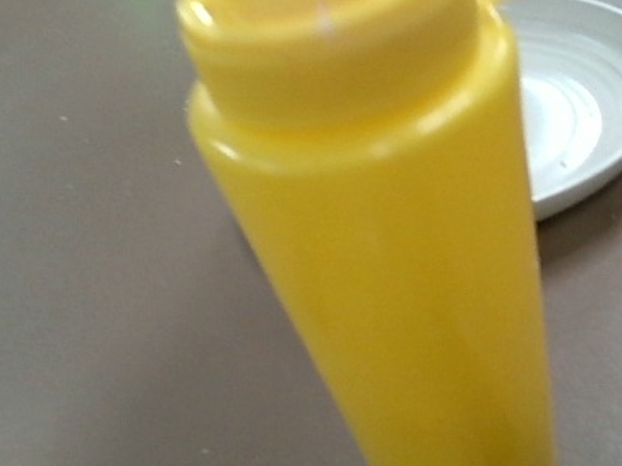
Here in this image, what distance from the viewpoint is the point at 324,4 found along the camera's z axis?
2.86 inches

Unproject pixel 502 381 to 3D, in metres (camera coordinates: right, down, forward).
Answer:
(0.035, 0.027, 0.115)

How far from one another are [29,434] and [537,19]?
0.992 feet

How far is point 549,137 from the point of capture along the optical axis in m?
0.28

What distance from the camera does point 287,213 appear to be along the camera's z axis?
8.8 cm

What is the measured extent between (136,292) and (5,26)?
438mm

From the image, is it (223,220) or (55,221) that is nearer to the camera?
(223,220)

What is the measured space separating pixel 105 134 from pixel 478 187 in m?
0.36

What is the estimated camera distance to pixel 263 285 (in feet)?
0.89

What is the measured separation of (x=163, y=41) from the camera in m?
0.51

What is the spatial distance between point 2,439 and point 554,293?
0.662 feet

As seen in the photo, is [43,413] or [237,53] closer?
[237,53]

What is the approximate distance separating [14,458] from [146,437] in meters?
0.05

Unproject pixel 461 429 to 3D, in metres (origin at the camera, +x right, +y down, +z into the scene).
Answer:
(0.028, 0.036, 0.119)

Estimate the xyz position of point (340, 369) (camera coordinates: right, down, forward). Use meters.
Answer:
(0.005, 0.023, 0.114)

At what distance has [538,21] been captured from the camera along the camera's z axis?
13.50 inches

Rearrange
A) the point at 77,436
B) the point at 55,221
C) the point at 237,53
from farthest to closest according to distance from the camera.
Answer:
the point at 55,221
the point at 77,436
the point at 237,53

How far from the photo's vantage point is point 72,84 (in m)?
0.49

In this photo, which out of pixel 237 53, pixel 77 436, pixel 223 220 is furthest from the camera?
pixel 223 220

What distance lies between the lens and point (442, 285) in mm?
95

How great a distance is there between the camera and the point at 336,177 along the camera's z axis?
0.08m

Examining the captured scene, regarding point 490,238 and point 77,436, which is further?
point 77,436
